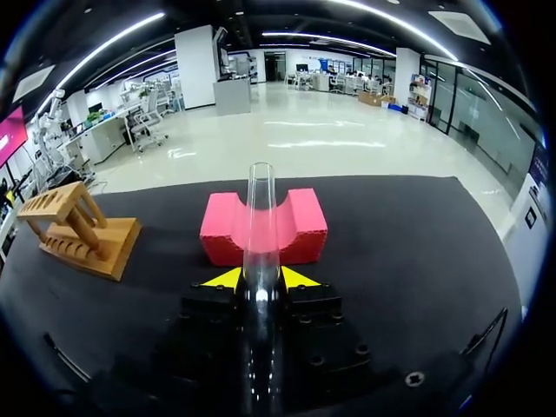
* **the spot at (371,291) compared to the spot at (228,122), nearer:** the spot at (371,291)
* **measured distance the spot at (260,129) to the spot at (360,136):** 1.5 meters
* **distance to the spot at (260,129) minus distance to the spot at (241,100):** -0.5 meters
